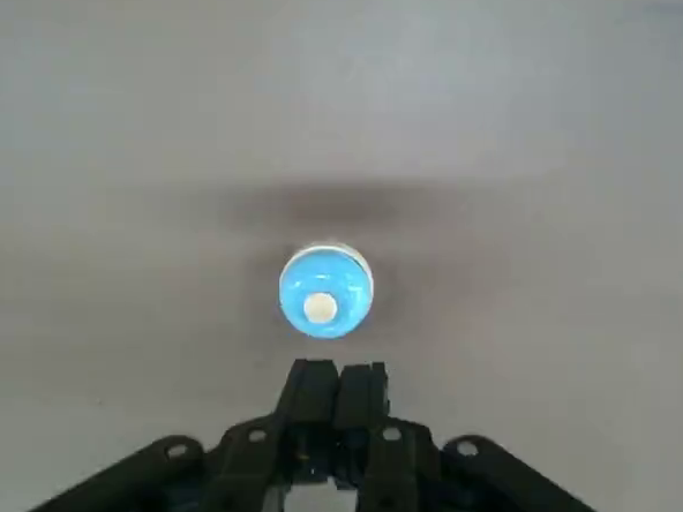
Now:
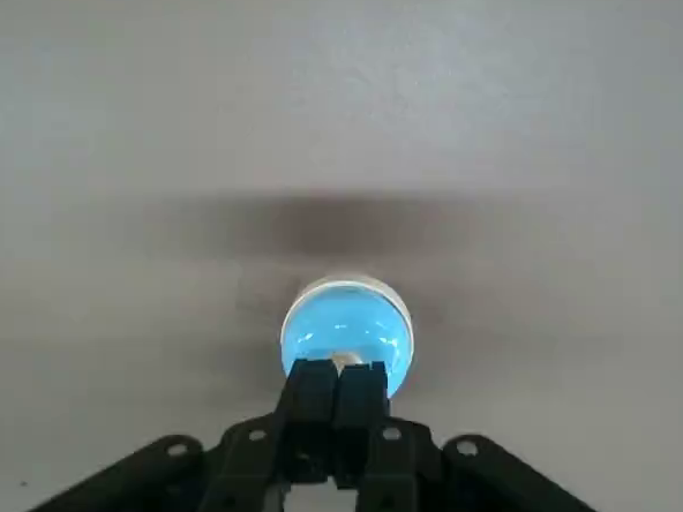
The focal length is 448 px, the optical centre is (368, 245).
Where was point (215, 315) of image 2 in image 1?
[234, 271]
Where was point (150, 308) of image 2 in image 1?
[187, 266]
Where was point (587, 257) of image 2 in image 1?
[500, 232]
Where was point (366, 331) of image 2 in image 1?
[341, 281]
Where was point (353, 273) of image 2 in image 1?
[333, 242]
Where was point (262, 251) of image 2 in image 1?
[268, 226]
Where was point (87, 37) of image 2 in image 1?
[144, 73]
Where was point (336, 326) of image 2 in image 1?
[318, 276]
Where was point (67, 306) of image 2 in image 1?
[128, 264]
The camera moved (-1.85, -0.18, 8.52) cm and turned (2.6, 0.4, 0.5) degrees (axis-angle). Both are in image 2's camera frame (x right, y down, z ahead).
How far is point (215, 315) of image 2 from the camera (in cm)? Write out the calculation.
In image 1: (234, 271)
Lens distortion: small
Without the rotation = (234, 271) rotated by (-2.6, -0.4, -0.5) degrees = (230, 293)
Disparity in y = 293 - 315 = -22 px
Pixels from centre = 293 - 245 = 48 px
Depth = (focal length * move down - pixels from centre * move ahead) / disparity = (448 * (-0.18) - 48 * 8.52) / (-22) = (-80.64 - 408.96) / (-22) = -489.6 / (-22) = 22.3 cm
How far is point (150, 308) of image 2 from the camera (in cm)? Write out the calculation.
In image 1: (187, 266)
Lens distortion: small
Without the rotation = (187, 266) rotated by (-2.6, -0.4, -0.5) degrees = (183, 288)
Disparity in x = 183 - 150 = 33 px
Pixels from centre = 183 - 368 = -185 px
Depth = (focal length * move right - pixels from centre * move ahead) / disparity = (448 * (-1.85) - (-185) * 8.52) / 33 = (-828.8 - (-1576.2)) / 33 = 747.4 / 33 = 22.6 cm
